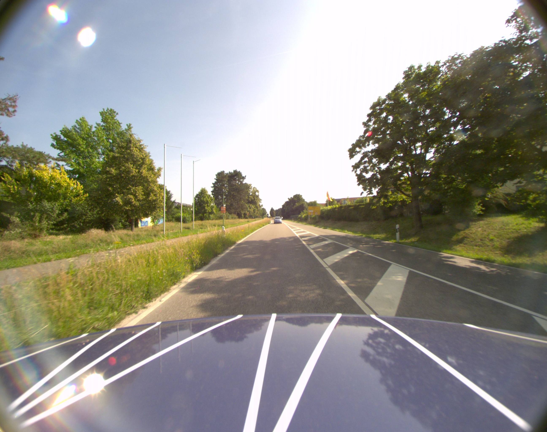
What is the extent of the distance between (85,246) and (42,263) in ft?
9.81

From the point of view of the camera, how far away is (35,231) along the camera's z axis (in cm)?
1079

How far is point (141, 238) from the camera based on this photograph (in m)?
13.0

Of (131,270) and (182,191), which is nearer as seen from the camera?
(131,270)

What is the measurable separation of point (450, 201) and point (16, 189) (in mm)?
32000

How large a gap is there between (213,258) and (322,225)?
91.3ft

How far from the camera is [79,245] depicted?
372 inches

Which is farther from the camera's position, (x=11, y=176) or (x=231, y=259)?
(x=11, y=176)

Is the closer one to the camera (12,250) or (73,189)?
(12,250)

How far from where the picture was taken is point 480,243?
8.84 m

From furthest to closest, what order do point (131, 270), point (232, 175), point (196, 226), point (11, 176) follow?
1. point (232, 175)
2. point (196, 226)
3. point (11, 176)
4. point (131, 270)

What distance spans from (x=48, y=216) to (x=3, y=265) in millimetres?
7919

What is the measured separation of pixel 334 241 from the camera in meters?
12.2

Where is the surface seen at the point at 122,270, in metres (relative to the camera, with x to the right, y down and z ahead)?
(-3.41, 1.17, 4.31)

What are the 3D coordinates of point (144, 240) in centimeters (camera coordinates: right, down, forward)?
(-867, 153, 1282)

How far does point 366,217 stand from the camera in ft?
70.7

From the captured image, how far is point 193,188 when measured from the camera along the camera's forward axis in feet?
71.2

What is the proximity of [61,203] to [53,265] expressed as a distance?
15751 mm

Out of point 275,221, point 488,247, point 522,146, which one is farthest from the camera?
point 275,221

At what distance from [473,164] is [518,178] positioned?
1.57 metres

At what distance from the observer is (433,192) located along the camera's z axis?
12.1 metres

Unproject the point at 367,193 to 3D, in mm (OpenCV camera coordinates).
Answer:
(8040, -2143, 16552)

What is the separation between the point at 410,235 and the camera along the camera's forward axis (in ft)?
42.5
